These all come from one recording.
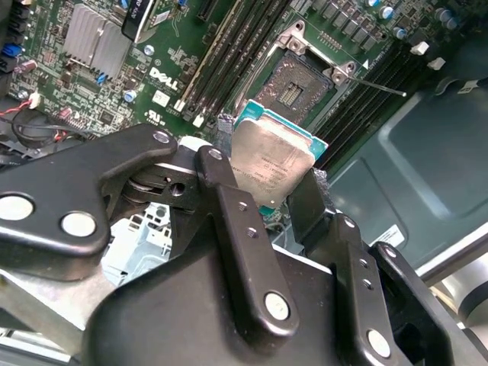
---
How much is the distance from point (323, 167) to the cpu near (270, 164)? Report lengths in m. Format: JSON {"value_m": 0.177}
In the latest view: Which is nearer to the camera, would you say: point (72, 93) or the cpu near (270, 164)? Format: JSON {"value": "cpu near (270, 164)"}
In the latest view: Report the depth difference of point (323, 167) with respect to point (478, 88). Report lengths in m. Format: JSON {"value_m": 0.096}
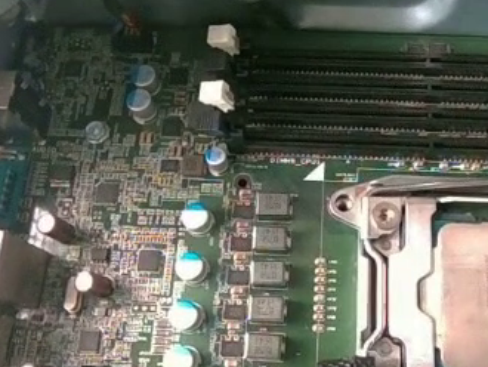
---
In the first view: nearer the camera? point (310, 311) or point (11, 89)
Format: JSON {"value": "point (310, 311)"}
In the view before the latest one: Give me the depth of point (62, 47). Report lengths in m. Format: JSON {"value_m": 0.251}
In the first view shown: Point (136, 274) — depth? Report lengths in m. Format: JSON {"value_m": 0.287}
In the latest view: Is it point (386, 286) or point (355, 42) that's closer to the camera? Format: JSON {"value": "point (386, 286)"}
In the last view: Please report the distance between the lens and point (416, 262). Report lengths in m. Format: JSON {"value_m": 0.167}
